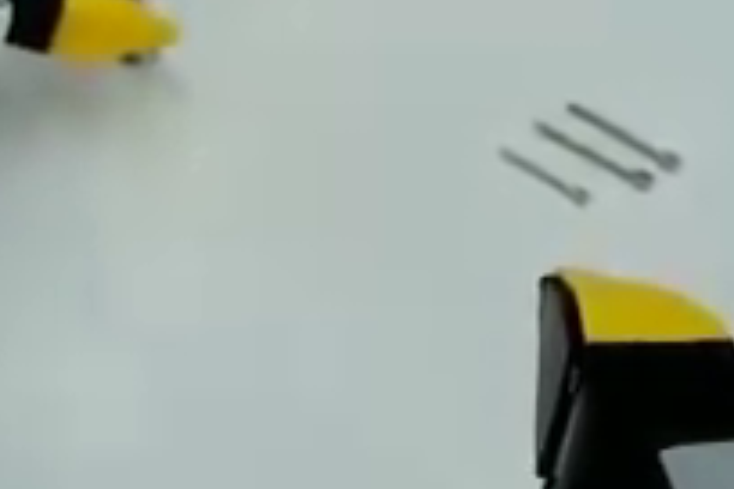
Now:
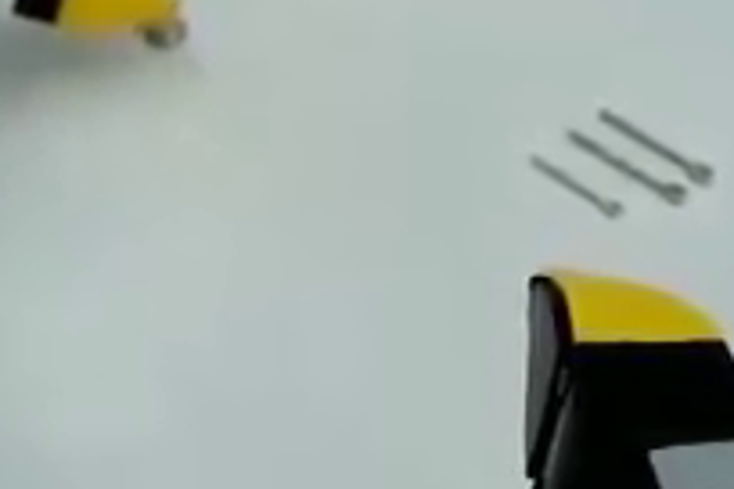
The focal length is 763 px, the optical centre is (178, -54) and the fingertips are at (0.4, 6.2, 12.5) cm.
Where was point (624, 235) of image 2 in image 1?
[593, 221]
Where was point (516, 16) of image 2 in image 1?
[487, 17]
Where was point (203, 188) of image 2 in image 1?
[186, 198]
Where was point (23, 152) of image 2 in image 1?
[14, 175]
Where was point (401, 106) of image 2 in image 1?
[375, 107]
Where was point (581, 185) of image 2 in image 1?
[549, 174]
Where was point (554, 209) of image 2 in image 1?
[523, 198]
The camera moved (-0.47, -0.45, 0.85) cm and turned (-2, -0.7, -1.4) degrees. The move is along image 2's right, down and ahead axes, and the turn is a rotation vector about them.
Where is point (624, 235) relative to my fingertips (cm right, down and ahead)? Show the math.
In image 1: (593, 221)
Lens distortion: too large to triangulate
Estimated depth ≈ 20.7 cm
Right of the camera ≈ 14.6 cm
Down from the camera ≈ 9.5 cm
From the fingertips = (right, down, depth) - fingertips = (14.6, 9.5, 20.7) - (0.4, 6.2, 12.5) = (14.2, 3.3, 8.2) cm
Between the fingers? no
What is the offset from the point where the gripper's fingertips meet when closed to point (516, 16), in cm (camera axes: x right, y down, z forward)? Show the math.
In image 1: (487, 17)
Lens distortion: too large to triangulate
Estimated depth ≈ 31.0 cm
Right of the camera ≈ 14.7 cm
Down from the camera ≈ 3.1 cm
From the fingertips = (right, down, depth) - fingertips = (14.7, 3.1, 31.0) - (0.4, 6.2, 12.5) = (14.3, -3.1, 18.5) cm
Between the fingers? no
